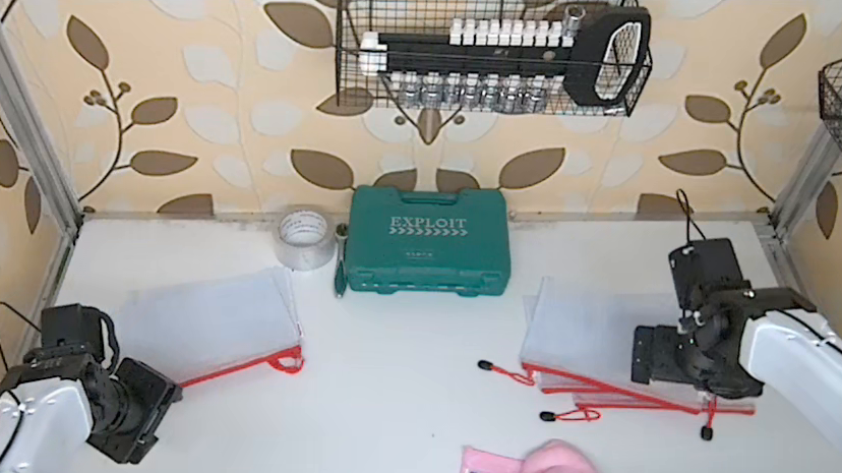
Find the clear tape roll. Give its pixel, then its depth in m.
(305, 239), 1.192 m
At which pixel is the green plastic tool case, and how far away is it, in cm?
(455, 242), 114.9 cm
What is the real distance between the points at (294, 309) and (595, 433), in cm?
45.7
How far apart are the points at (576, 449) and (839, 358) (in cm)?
43.0
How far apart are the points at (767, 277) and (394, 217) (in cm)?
58.3
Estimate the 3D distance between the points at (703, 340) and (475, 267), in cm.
43.7
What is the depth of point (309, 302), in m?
1.12
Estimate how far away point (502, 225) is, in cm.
118.6
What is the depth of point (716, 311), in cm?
67.9
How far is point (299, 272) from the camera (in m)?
1.16
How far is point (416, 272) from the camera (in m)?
1.10
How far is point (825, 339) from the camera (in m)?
0.60
